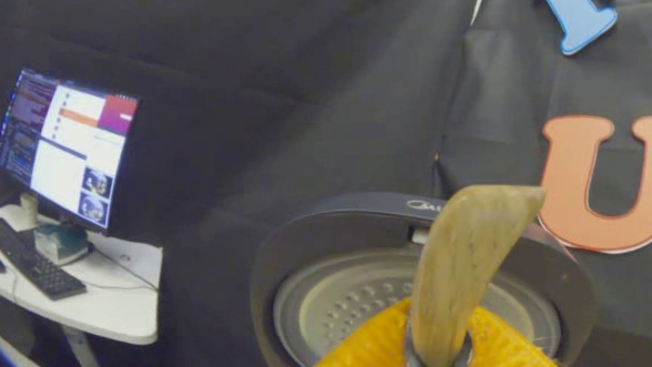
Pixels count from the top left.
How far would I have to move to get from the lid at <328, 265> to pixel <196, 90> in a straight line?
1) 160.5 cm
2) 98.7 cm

2

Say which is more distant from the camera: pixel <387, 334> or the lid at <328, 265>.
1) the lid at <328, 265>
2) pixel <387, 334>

1

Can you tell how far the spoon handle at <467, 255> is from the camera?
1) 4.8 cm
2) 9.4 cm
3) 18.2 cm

2

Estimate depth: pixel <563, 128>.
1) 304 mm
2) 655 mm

2

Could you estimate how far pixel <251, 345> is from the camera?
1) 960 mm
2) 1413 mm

1

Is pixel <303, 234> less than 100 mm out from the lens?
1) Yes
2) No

2

